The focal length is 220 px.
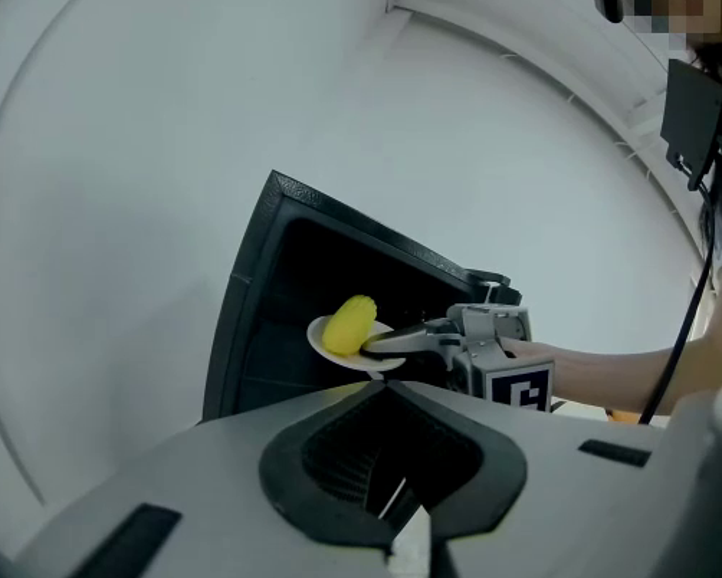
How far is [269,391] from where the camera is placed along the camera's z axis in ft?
1.750

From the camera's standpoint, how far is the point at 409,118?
895 millimetres

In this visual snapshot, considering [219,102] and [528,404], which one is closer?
[528,404]

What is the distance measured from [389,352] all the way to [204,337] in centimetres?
81.6

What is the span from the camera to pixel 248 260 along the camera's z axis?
202 millimetres

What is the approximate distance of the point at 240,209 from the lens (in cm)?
68.3

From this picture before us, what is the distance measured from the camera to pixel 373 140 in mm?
905

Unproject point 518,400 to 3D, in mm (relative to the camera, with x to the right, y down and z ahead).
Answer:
(113, 85, 128)

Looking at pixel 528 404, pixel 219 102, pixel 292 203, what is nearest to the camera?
pixel 528 404

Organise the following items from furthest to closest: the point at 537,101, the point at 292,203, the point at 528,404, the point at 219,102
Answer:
the point at 537,101 → the point at 219,102 → the point at 292,203 → the point at 528,404

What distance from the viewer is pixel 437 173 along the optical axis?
92.5cm

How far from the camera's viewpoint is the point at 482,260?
97.0cm

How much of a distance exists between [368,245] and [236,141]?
1.973 ft

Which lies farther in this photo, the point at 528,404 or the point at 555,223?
the point at 555,223

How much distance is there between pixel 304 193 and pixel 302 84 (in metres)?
0.830

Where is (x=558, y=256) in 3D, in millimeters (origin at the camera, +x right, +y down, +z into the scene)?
(1144, -171, 960)

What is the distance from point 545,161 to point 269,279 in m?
1.563

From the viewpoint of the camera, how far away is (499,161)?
0.913 meters

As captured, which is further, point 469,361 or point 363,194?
point 363,194

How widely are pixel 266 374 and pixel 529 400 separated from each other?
1.828 ft

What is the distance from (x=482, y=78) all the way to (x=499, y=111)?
0.268 metres

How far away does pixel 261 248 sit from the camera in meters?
0.204

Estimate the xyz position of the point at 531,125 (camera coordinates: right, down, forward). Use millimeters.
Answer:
(1028, -997, 879)
